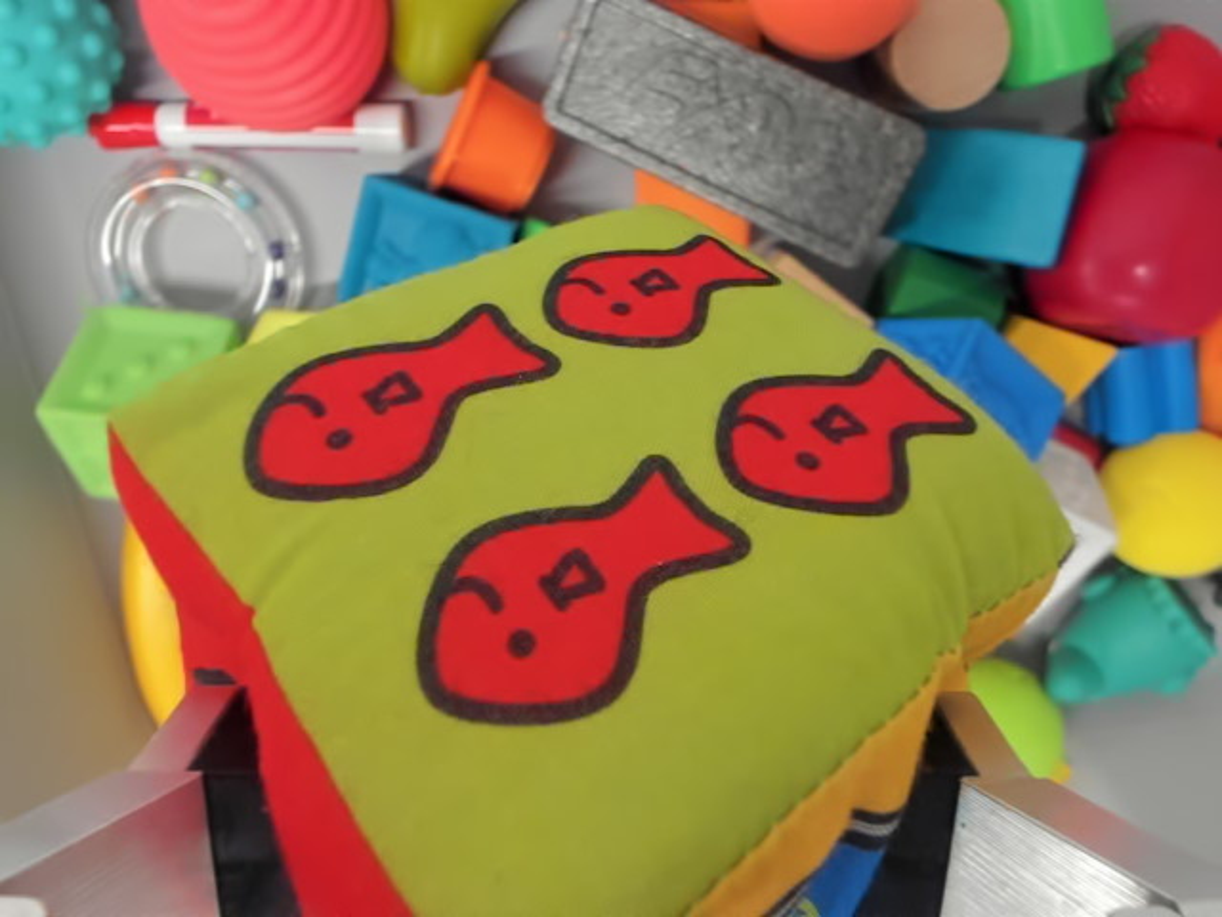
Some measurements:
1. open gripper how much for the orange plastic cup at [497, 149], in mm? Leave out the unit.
36
